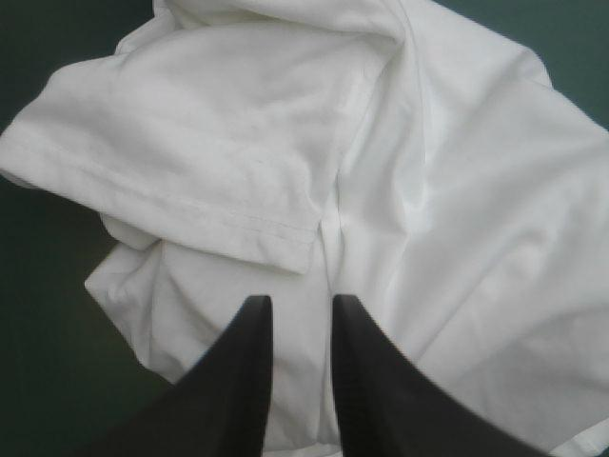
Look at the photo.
The forward offset of the T-shirt located at x=457, y=190 from the gripper's fingertips along the gripper's axis is 125 mm.
The horizontal offset in the image from the tool tip to the T-shirt located at x=457, y=190 is 79 mm right.
